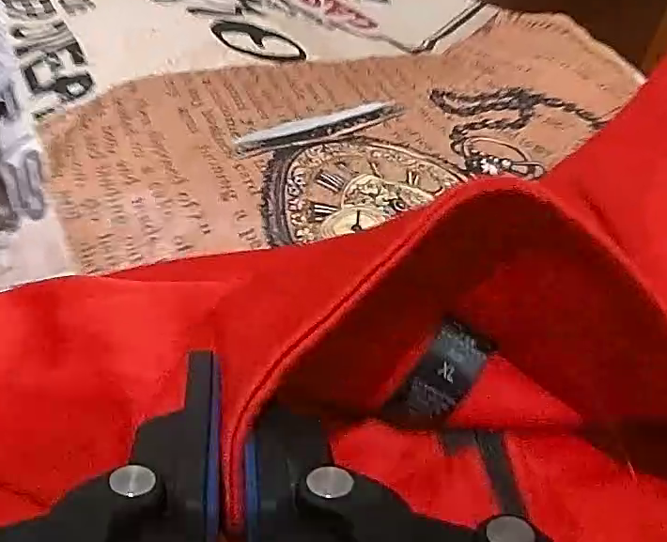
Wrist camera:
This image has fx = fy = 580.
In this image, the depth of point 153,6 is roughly 0.363 m.
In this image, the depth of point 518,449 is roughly 0.160 m.
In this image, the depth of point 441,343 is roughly 0.149 m.
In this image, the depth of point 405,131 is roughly 0.348 m.
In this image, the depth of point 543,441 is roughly 0.163 m.
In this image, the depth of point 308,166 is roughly 0.299 m.
